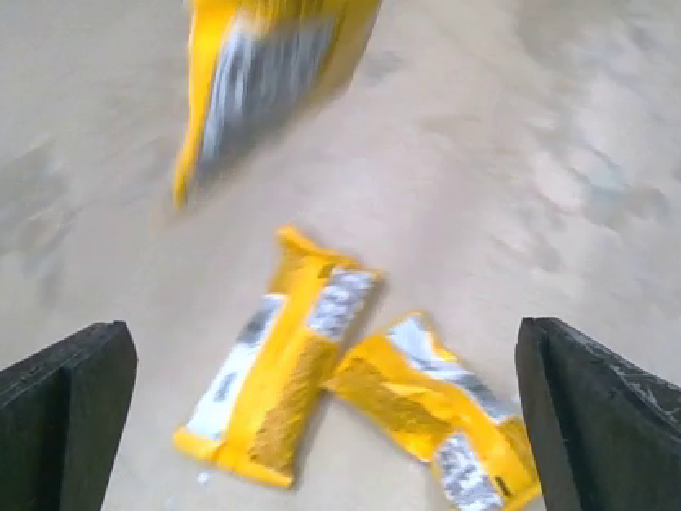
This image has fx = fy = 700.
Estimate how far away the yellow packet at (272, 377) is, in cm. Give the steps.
Real span ≈ 12.3 cm
Endpoints: (228, 468), (334, 251)
Span in the image = √((334 - 228)² + (468 - 251)²) = 242 px
Distance from the camera = focal length × real span / span in the image = 700 × 12.3 / 242 = 35.6 cm
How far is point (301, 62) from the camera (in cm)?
13.1
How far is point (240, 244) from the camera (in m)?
0.414
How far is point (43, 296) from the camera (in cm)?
41.4
